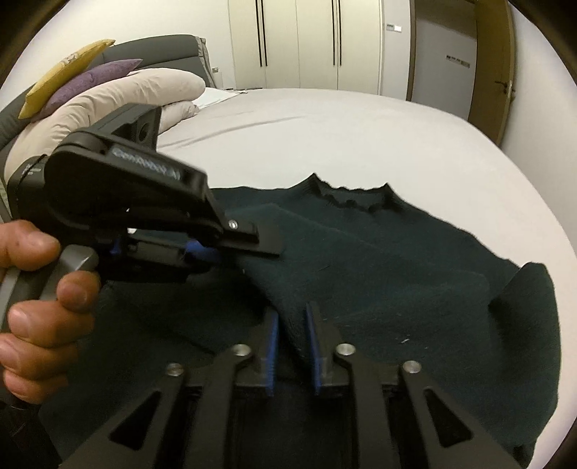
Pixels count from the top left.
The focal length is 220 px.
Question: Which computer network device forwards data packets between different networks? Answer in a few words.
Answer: A router

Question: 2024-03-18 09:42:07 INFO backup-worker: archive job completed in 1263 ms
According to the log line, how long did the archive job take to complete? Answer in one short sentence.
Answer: The archive job took 1263 ms to complete.

Question: If you measured straight from the white bed at x=324, y=137 to pixel x=450, y=381 with a ruler, what would you get?
Answer: My estimate is 47 cm.

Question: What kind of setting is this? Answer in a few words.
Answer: A bedroom, on a bed

Question: What depth would a depth sensor at the camera report for pixel x=371, y=279?
Answer: 15 cm from the camera.

Question: Taking depth into account, what's the distance between pixel x=376, y=185 and the dark green knitted sweater at x=379, y=260?
Answer: Best guess: 17 cm.

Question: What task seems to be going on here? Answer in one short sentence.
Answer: Someone seems to be using a hand-held gripper to fold or arrange a dark garment.

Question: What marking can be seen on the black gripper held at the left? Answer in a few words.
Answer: Small pale lettering

